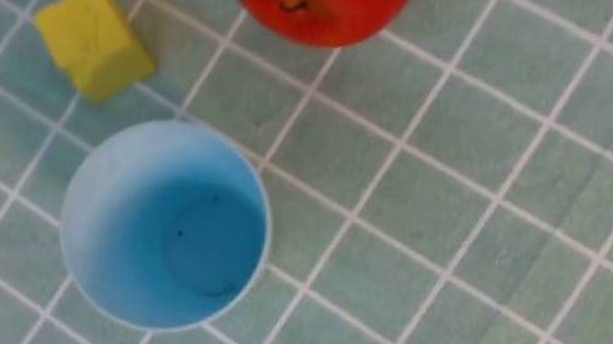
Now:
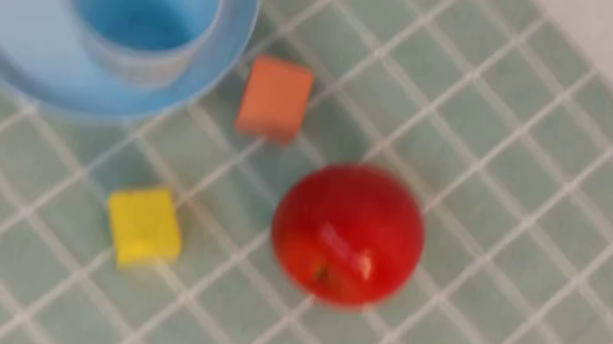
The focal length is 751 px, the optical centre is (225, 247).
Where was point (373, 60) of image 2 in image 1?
out of view
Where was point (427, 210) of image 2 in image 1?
out of view
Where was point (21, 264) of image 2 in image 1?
out of view
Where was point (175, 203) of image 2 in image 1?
[134, 8]
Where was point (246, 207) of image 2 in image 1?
out of view
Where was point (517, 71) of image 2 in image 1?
out of view
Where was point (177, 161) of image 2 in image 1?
out of view
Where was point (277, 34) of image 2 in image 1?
out of view
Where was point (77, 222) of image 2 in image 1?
[37, 70]
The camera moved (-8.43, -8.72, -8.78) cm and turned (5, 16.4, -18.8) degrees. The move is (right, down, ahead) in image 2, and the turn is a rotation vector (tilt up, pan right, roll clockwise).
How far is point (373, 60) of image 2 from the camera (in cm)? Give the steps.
Match in image 1: out of view, so can't triangulate
Estimated depth ≈ 48.7 cm
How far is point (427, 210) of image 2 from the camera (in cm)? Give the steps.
Match in image 1: out of view, so can't triangulate
Estimated depth ≈ 47.7 cm
